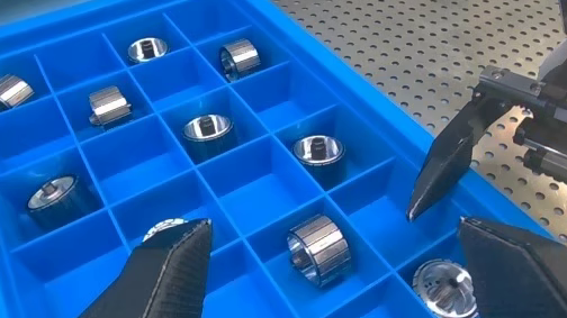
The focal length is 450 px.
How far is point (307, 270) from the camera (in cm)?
24.0
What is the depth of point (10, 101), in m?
0.299
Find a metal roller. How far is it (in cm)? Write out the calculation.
Position in the image: (316, 242)
Opposite edges: (302, 224), (334, 278)
Apparent size = sqrt((334 - 302)^2 + (278 - 224)^2) = 63 px
Physical size ≈ 3.3 cm
Distance from the camera = focal length * physical size / apparent size = 450 * 3.3 / 63 = 23.6 cm
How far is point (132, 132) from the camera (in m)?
0.279
